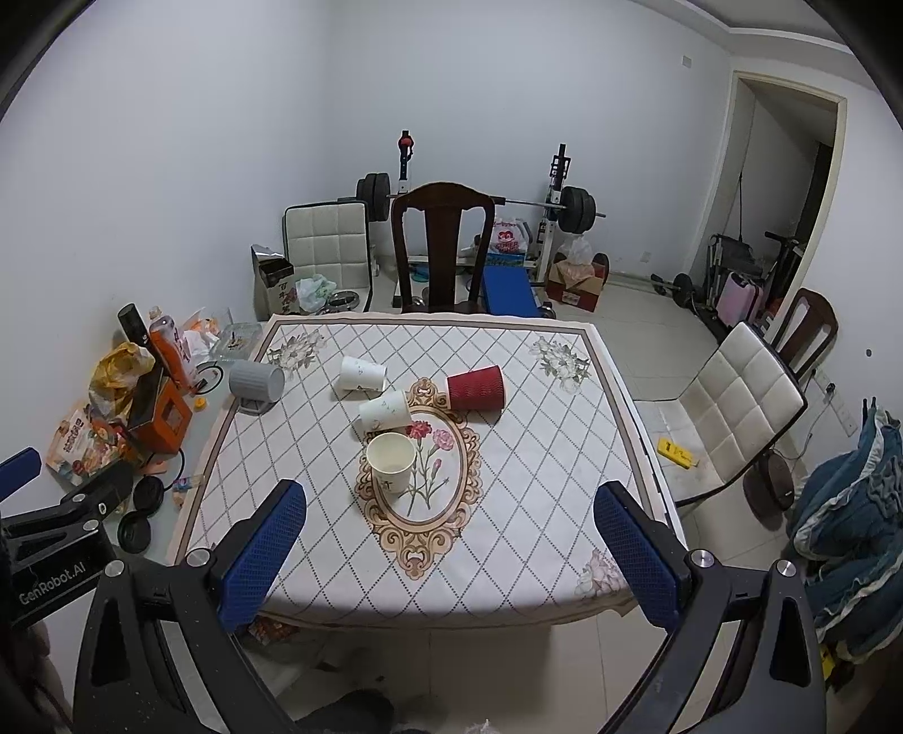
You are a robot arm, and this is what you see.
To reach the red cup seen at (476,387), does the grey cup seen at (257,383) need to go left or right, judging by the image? right
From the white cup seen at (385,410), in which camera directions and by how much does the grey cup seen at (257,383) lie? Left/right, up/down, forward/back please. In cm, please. left: 27.2, then up: 4.9, then forward: 1.6
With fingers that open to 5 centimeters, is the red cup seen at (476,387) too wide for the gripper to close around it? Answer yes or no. Yes
